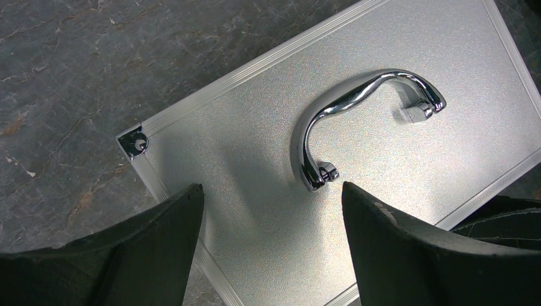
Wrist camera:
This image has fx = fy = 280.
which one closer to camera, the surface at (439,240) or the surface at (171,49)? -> The surface at (439,240), it seems.
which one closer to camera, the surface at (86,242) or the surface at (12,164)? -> The surface at (86,242), it seems.
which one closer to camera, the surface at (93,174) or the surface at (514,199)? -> The surface at (514,199), it seems.
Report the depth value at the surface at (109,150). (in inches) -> About 11.4 inches from the camera.
